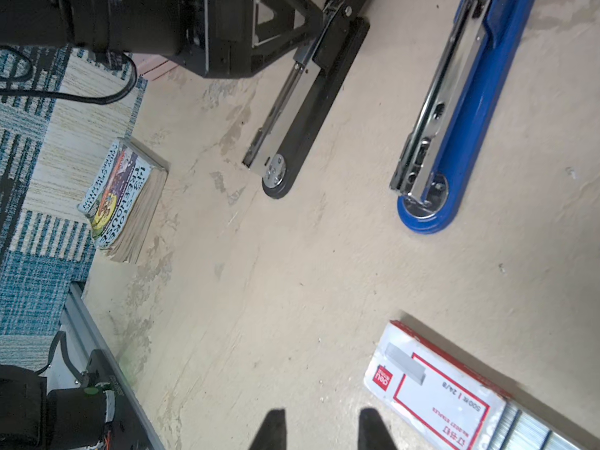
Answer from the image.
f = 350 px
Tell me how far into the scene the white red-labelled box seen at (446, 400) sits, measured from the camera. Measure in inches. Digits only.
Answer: 6.9
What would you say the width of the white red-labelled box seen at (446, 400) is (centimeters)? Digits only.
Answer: 4.0
